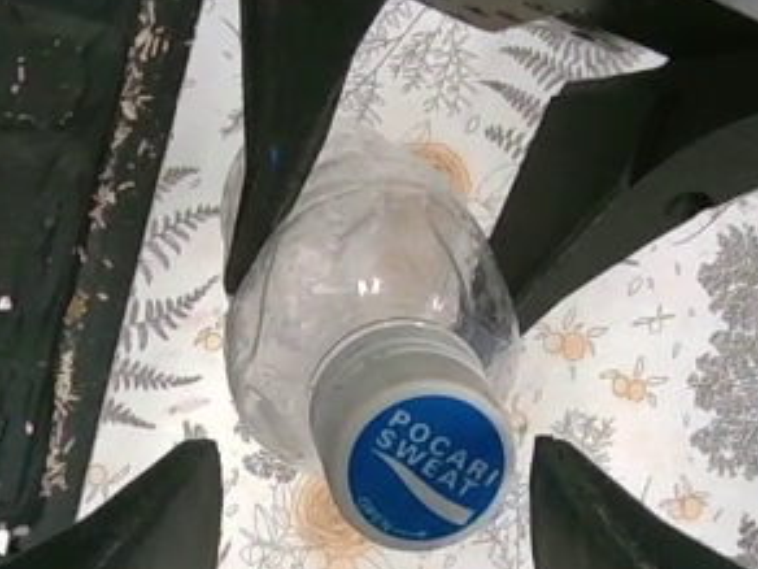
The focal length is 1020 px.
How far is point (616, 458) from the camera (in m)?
0.47
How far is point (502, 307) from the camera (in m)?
0.21
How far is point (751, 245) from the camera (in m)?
0.48
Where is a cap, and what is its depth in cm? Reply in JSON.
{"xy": [411, 427], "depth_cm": 15.4}
